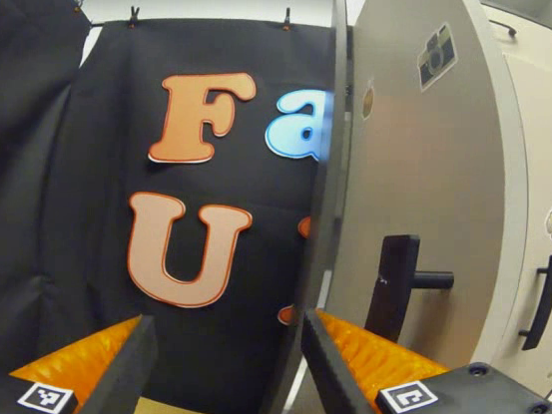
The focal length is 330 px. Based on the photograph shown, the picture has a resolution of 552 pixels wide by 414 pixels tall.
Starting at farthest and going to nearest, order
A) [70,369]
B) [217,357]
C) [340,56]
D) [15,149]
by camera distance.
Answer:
[217,357] > [15,149] > [340,56] > [70,369]

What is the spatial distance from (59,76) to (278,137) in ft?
2.183

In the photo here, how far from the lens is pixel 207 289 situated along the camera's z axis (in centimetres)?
79.2

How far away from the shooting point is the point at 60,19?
63.0 centimetres

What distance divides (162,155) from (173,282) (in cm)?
39.4

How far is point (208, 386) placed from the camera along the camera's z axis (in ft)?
2.592

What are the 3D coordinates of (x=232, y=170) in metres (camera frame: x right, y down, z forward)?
(-0.114, -0.109, 0.821)

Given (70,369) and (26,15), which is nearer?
(70,369)

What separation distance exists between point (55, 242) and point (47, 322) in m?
0.261

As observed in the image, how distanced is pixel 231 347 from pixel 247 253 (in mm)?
305

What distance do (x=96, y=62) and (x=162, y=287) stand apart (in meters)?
0.808

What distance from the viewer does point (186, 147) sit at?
32.46 inches

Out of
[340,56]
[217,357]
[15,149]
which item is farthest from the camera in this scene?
[217,357]

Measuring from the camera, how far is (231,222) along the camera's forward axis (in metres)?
0.801

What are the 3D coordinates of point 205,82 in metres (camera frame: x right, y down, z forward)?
(-0.203, -0.418, 0.860)

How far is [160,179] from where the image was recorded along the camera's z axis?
81.1cm

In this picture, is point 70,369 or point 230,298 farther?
point 230,298

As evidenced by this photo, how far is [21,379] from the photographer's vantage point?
6.4cm

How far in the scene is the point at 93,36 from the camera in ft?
2.760

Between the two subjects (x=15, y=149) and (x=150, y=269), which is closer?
(x=15, y=149)

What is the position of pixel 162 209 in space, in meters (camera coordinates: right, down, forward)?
(-0.296, 0.013, 0.798)

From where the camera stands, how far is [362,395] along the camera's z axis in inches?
3.27

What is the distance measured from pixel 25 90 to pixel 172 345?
872 millimetres
